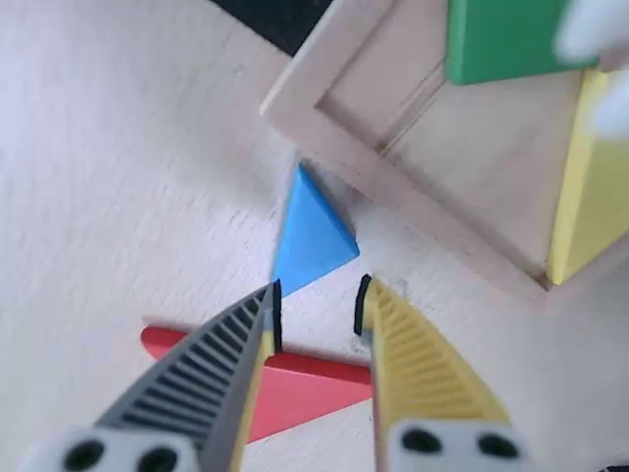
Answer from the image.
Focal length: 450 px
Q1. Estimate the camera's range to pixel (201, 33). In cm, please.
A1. About 10.8 cm.

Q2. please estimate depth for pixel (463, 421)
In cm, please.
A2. Estimated at 7.9 cm.

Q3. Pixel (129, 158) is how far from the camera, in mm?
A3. Roughly 123 mm.

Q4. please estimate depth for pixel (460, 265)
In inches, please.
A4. About 5.9 in.

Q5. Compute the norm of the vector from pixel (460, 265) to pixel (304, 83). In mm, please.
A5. Best guess: 81 mm.

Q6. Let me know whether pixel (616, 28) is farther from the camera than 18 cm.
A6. No

